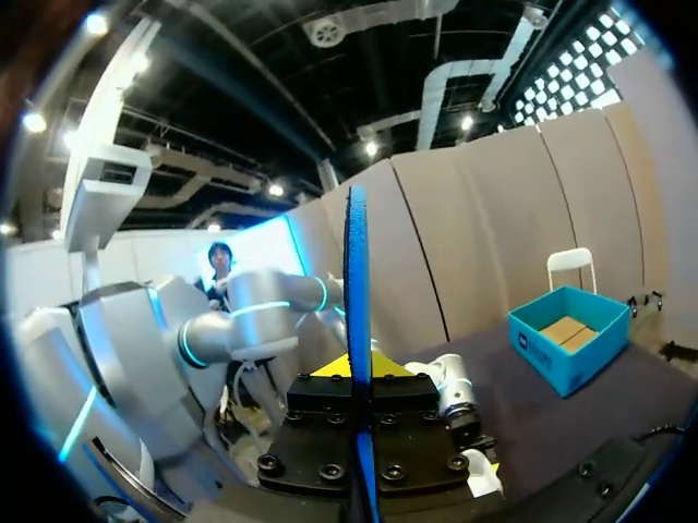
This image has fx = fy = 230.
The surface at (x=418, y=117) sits 4.561 m from the camera.
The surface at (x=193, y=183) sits 3.794 m from the camera.
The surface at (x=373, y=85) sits 3.589 m from the camera.
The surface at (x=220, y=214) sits 4.979 m from the camera.
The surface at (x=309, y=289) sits 0.539 m from the camera.
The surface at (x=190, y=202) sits 4.232 m from the camera.
